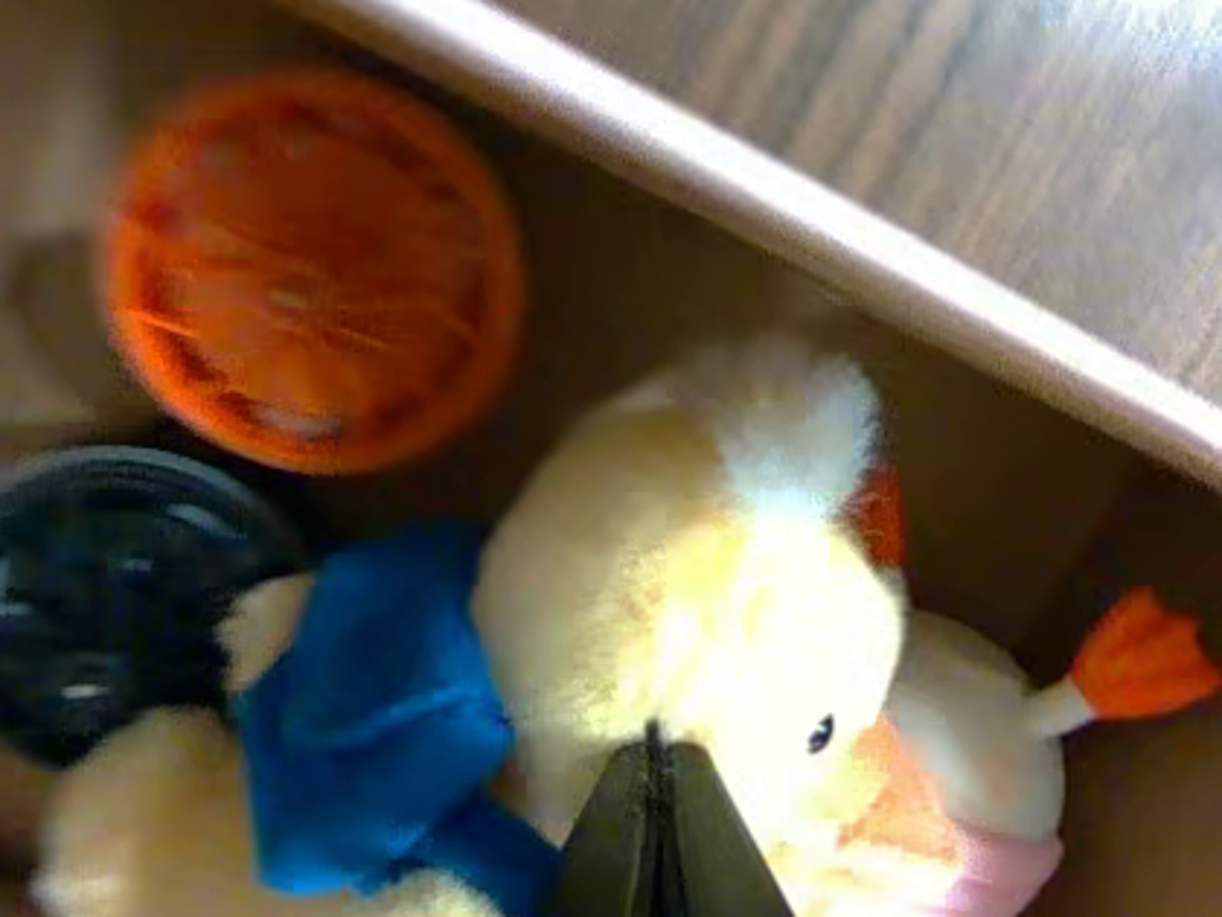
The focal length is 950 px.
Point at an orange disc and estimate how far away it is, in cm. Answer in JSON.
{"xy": [312, 234], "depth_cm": 12.3}
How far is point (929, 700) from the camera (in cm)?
13.7
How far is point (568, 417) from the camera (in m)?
0.157
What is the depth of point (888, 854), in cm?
12.9
